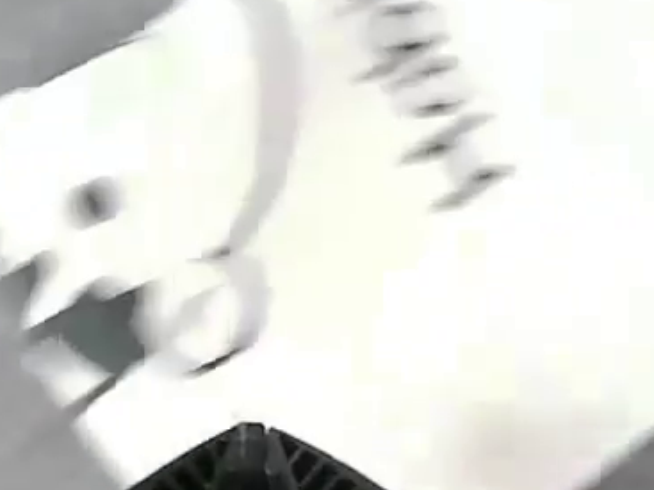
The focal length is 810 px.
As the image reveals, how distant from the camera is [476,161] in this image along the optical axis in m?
0.211

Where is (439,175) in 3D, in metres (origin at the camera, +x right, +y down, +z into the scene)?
(0.029, -0.018, 0.211)

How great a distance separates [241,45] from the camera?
216mm

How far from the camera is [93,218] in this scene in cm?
21.1

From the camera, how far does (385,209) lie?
210 millimetres

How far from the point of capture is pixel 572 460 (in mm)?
201

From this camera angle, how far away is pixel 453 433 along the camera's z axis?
0.665ft

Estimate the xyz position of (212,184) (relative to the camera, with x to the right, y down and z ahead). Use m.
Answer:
(-0.030, -0.016, 0.212)

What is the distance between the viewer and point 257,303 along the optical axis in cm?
20.7

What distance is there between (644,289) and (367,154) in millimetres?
77

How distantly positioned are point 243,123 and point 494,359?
89mm

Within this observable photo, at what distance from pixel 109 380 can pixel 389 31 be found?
0.116m

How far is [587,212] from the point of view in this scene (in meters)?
0.209

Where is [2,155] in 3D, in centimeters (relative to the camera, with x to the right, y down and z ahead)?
(-8.6, -2.3, 21.4)

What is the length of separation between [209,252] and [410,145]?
0.059 meters

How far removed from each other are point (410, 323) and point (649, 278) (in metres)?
0.060

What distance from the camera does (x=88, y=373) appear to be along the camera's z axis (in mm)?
206

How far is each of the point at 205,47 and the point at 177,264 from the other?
5.8 cm
